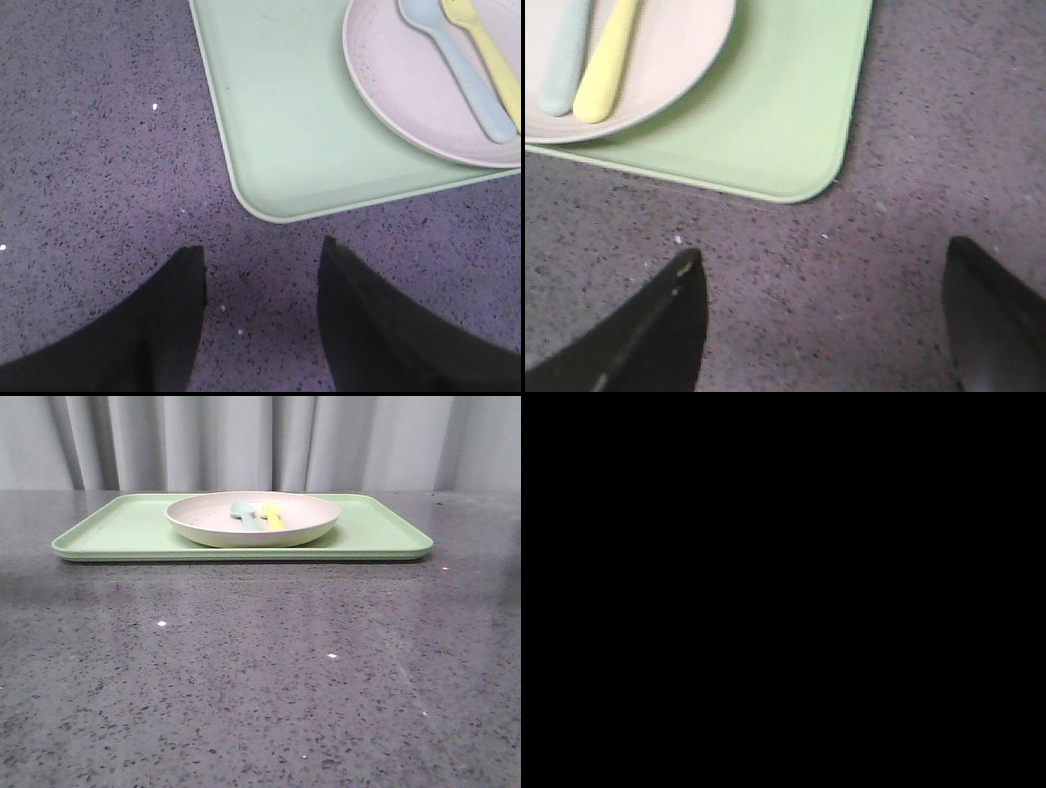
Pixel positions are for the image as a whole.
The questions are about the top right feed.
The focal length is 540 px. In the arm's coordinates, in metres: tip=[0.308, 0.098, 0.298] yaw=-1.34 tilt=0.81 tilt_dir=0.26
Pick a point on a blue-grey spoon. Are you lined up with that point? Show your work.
Blue-grey spoon: pixel (575, 5)
Spot straight below the gripper: (847, 350)
Gap right in the image ≈ -0.169 m
Gap up in the image ≈ 0.207 m
Image right, in the arm's axes = (cos(yaw), sin(yaw)) = (cos(-1.34), sin(-1.34)) = (0.229, -0.973)
Image up, in the arm's axes = (-sin(yaw), cos(yaw)) = (0.973, 0.229)
Move = gap right * image right + gap up * image up = -0.169 * (0.229, -0.973) + 0.207 * (0.973, 0.229) = (0.163, 0.212) m
Target = tip + move = (0.308, 0.098) + (0.163, 0.212) = (0.471, 0.310) m
Distance to move = sqrt(0.163^2 + 0.212^2) = 0.267 m
Lined up (within 0.02 m)? 0.267 >= 0.02, so no
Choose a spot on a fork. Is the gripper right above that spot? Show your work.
Fork: pixel (615, 18)
Spot straight below the gripper: (847, 350)
Gap right in the image ≈ -0.142 m
Gap up in the image ≈ 0.199 m
Image right, in the arm's axes = (cos(yaw), sin(yaw)) = (cos(-1.34), sin(-1.34)) = (0.229, -0.973)
Image up, in the arm's axes = (-sin(yaw), cos(yaw)) = (0.973, 0.229)
Move = gap right * image right + gap up * image up = -0.142 * (0.229, -0.973) + 0.199 * (0.973, 0.229) = (0.161, 0.184) m
Target = tip + move = (0.308, 0.098) + (0.161, 0.184) = (0.469, 0.282) m
Distance to move = sqrt(0.161^2 + 0.184^2) = 0.244 m
Lined up (within 0.02 m)? 0.244 >= 0.02, so no
